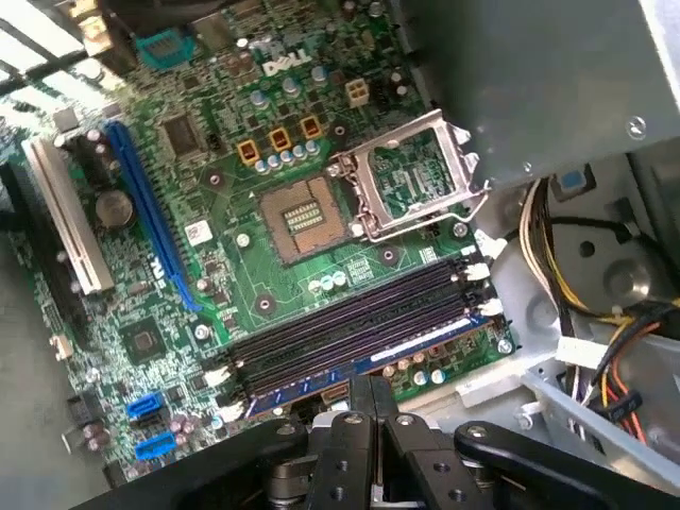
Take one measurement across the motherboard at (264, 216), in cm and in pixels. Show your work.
Physical span ≈ 24.7 cm
Opposite edges: (31, 285), (469, 156)
Span in pixels = sqrt((469 - 31)^2 + (285 - 156)^2) = 457 px
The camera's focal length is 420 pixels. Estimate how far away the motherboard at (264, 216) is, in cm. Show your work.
Depth = focal length * physical span / span in pixels = 420 * 24.7 / 457 = 22.7 cm
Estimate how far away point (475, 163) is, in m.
0.21
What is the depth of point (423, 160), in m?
0.23
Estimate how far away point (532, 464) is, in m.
0.09
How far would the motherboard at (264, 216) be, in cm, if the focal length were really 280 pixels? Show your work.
Depth = focal length * physical span / span in pixels = 280 * 24.7 / 457 = 15.1 cm
